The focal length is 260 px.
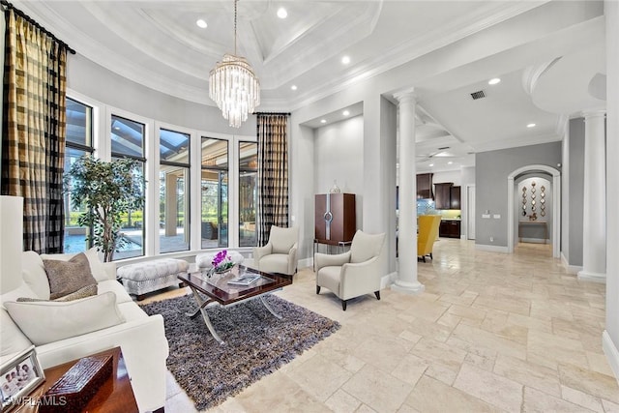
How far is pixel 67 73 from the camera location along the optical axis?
339 centimetres

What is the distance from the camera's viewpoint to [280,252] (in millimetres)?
4879

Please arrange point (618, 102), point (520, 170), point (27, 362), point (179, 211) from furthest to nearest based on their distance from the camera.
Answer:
point (520, 170) > point (179, 211) > point (618, 102) > point (27, 362)

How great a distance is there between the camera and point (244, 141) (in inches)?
230

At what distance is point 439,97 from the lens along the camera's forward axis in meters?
4.61

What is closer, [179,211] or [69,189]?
[69,189]

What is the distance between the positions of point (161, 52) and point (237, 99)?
205 centimetres

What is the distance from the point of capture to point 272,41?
13.8ft

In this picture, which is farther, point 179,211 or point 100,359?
point 179,211

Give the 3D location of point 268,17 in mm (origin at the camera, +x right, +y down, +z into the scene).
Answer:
(-593, -2723, 3689)

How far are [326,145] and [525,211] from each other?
877 centimetres

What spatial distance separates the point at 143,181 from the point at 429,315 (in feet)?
14.8

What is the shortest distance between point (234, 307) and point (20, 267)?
2588mm

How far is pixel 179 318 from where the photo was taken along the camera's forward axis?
2.97 meters

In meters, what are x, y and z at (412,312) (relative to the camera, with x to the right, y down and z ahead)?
(1.30, 1.34, 3.23)

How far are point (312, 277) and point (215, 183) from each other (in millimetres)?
2942

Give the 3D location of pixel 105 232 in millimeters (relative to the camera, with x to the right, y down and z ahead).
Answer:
(-2790, 358, 3502)

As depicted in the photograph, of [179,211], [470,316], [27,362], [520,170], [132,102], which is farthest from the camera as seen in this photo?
[520,170]

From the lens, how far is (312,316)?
121 inches

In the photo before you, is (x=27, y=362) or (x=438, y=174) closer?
(x=27, y=362)

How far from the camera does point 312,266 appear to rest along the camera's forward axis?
562 centimetres

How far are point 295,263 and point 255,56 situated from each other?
3670 millimetres

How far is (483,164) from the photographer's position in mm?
7723
